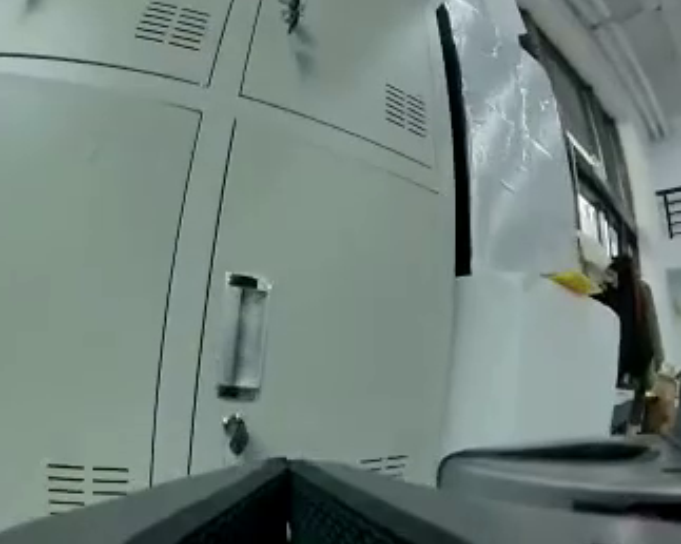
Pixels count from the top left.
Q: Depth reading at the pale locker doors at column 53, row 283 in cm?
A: 18.5 centimetres.
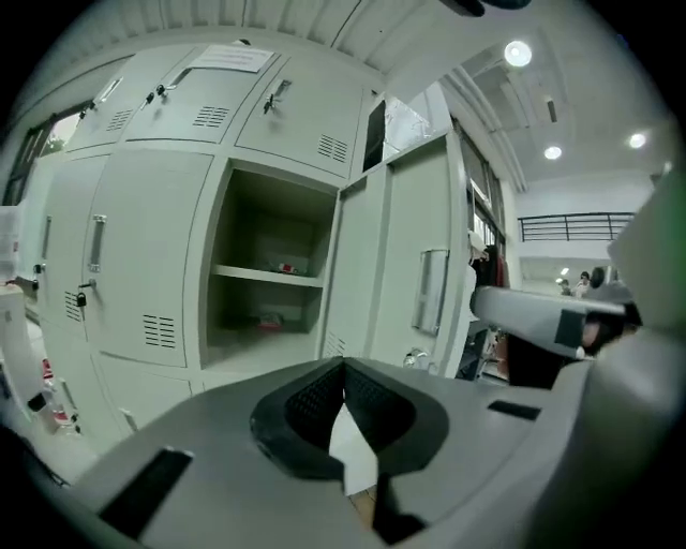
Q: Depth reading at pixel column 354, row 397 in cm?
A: 8.9 centimetres.
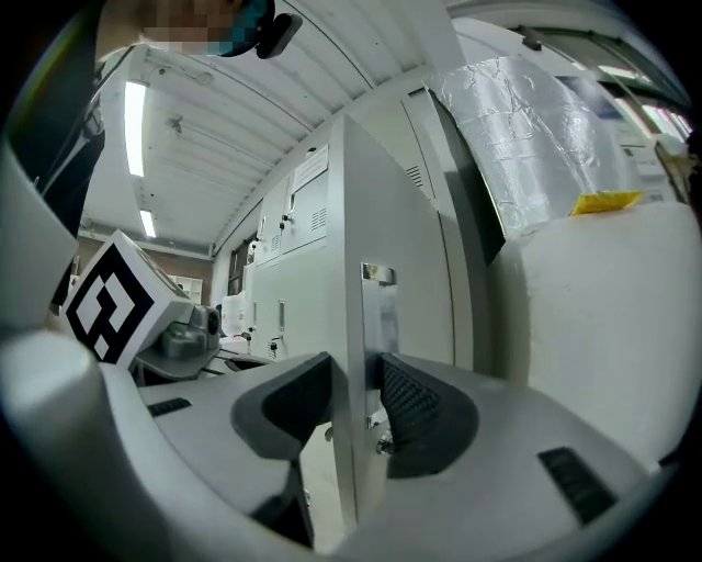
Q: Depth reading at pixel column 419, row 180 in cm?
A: 33.2 centimetres.
